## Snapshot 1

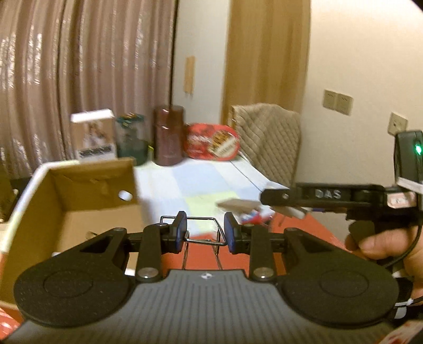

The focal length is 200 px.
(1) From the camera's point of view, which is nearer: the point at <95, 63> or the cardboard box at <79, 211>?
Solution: The cardboard box at <79, 211> is closer.
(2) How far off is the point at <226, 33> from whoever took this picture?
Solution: Maybe 65.4 cm.
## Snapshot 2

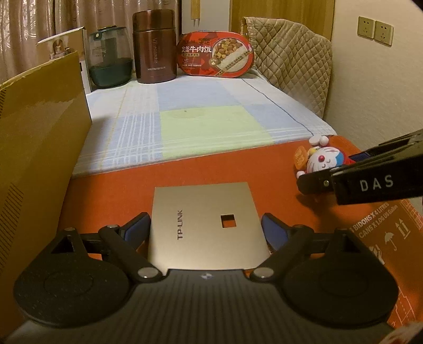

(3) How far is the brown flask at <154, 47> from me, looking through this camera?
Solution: It's 40.4 cm away.
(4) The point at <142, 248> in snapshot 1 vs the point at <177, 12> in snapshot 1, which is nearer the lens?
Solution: The point at <142, 248> in snapshot 1 is closest.
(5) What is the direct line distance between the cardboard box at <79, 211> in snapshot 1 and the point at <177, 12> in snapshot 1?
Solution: I get 135.1 cm.
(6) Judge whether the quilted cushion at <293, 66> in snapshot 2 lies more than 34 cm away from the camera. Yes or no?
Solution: yes
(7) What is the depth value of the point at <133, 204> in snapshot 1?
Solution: It's roughly 46.8 cm from the lens.
